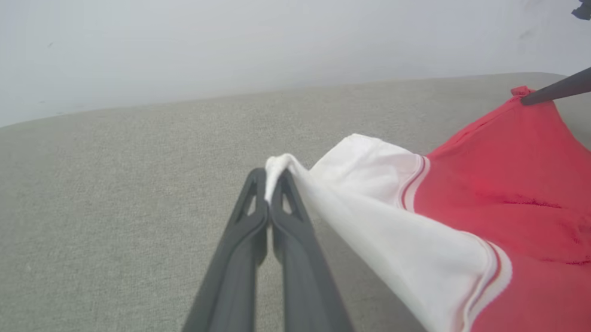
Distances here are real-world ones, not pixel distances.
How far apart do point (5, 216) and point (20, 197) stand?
2.3cm

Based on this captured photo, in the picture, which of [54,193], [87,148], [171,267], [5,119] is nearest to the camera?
[171,267]

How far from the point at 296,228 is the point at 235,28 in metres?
0.56

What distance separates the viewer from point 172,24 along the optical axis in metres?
0.51

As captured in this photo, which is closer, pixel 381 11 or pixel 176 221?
pixel 176 221

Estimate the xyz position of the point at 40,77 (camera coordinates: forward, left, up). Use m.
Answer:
(0.510, 0.484, 0.168)

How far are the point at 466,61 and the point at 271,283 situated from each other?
2.529 ft

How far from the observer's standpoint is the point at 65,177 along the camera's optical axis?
0.957ft

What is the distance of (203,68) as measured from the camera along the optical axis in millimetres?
580

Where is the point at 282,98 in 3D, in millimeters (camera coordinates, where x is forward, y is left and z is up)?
(447, 20, 104)

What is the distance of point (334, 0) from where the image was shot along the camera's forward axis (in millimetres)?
559

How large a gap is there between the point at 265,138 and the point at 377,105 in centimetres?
18.0

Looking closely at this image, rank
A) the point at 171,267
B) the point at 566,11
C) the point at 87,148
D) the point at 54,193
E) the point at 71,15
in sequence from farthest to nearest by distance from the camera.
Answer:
1. the point at 566,11
2. the point at 71,15
3. the point at 87,148
4. the point at 54,193
5. the point at 171,267

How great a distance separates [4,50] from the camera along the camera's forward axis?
0.47 m

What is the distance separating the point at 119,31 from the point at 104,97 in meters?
0.14

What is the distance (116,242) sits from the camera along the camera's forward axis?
23.7 cm

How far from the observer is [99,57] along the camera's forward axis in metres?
0.52

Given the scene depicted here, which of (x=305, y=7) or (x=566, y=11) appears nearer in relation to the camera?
(x=305, y=7)

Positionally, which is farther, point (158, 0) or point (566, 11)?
point (566, 11)

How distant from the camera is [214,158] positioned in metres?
0.32

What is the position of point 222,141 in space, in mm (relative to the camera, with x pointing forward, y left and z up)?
(343, 87, 29)

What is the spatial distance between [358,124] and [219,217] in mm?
216

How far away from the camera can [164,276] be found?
0.719 feet
